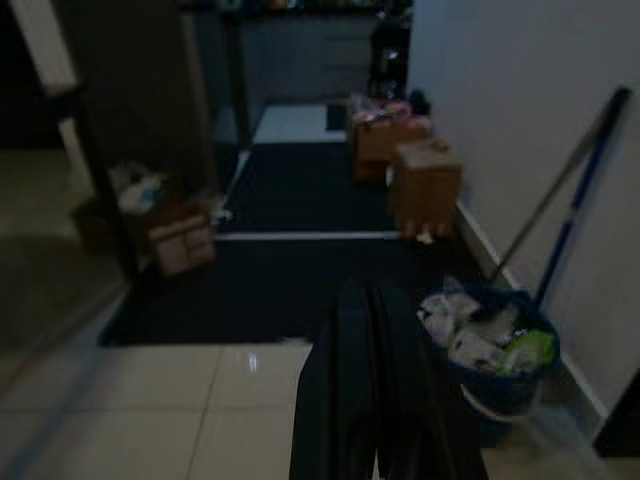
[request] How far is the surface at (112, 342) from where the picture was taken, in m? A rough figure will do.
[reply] 1.21
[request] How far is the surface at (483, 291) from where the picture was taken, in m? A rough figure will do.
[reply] 0.99
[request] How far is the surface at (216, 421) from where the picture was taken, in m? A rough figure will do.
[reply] 0.99
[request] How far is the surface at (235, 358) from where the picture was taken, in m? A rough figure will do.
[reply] 1.15
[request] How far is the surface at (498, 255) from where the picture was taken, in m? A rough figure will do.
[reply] 1.36
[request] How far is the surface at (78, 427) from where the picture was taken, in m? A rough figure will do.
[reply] 0.99
